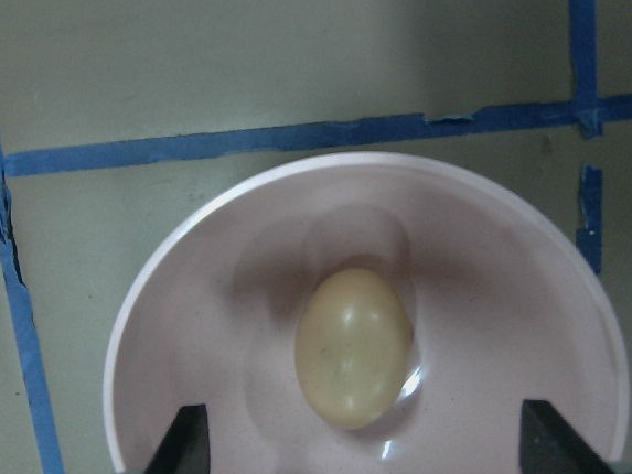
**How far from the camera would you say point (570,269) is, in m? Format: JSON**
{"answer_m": 0.144}

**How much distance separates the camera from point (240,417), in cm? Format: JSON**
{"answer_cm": 20.5}

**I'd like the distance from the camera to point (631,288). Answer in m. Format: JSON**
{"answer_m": 0.206}

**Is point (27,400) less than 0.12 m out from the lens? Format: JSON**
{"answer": false}

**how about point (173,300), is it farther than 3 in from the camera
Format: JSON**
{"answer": true}

